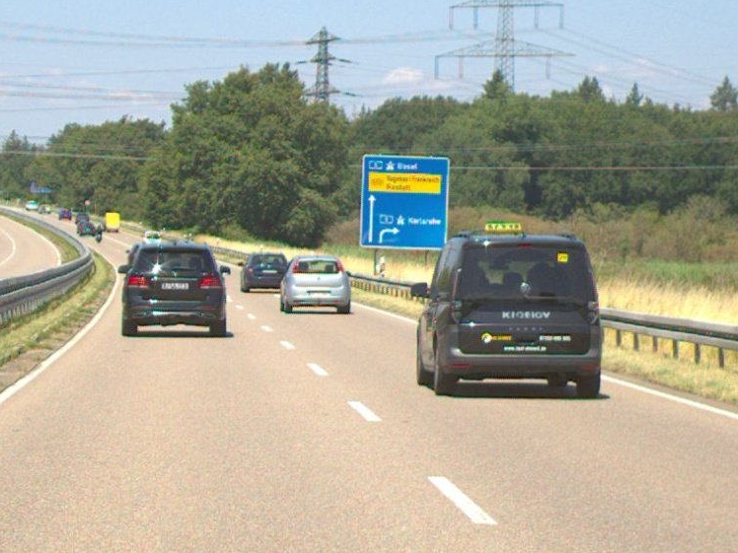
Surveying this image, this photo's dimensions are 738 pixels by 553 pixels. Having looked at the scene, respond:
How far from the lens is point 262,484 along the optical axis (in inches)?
869

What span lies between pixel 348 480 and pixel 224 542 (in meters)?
5.35

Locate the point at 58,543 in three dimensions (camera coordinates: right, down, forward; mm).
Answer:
(-1594, 1365, 17337)

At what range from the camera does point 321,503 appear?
20698mm

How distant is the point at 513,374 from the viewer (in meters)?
36.6

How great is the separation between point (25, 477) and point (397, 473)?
2.68 metres

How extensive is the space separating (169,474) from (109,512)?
3.48 metres

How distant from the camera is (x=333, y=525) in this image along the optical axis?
19.0 m

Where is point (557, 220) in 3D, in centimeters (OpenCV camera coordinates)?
(211, -62, 3778)

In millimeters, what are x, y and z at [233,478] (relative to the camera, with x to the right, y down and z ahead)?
(-910, 1354, 22698)

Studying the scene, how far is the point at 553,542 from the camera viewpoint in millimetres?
17971

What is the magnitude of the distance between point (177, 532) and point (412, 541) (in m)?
1.34

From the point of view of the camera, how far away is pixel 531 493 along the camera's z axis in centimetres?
2175

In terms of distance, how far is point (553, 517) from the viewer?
1986 cm

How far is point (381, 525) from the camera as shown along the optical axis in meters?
19.0

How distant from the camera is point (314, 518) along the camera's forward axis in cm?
1918
